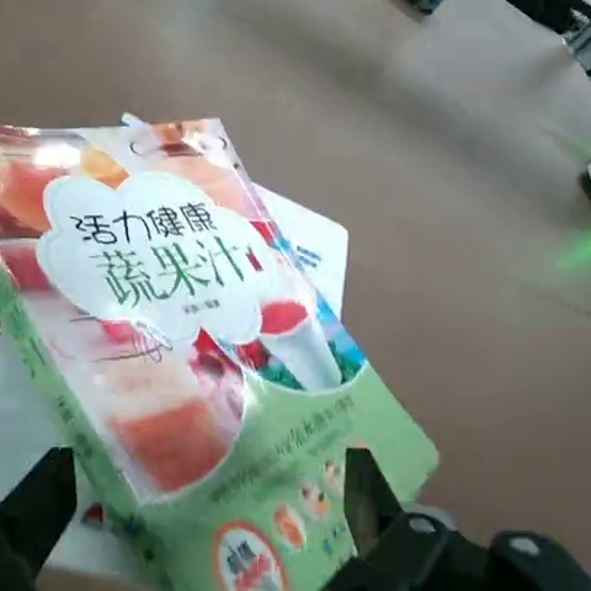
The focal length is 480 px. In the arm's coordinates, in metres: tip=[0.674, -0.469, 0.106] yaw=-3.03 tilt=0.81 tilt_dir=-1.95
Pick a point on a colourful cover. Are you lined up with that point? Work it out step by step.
Colourful cover: pixel (208, 390)
Going straight down, the gripper lands at: (181, 477)
Offset right in the picture ≈ 0.010 m
Offset up in the picture ≈ 0.037 m
Picture right, in the arm's axes = (cos(yaw), sin(yaw)) = (cos(-3.03), sin(-3.03)) = (-0.994, -0.111)
Picture up, in the arm's axes = (-sin(yaw), cos(yaw)) = (0.111, -0.994)
Move = offset right × picture right + offset up × picture up = 0.010 × (-0.994, -0.111) + 0.037 × (0.111, -0.994) = (-0.006, -0.038) m
New position = tip + move = (0.674, -0.469) + (-0.006, -0.038) = (0.668, -0.507) m
Distance to move = √((-0.006)² + (-0.038)²) = 0.038 m
Lined up (within 0.02 m)? 0.038 ≥ 0.02, so no
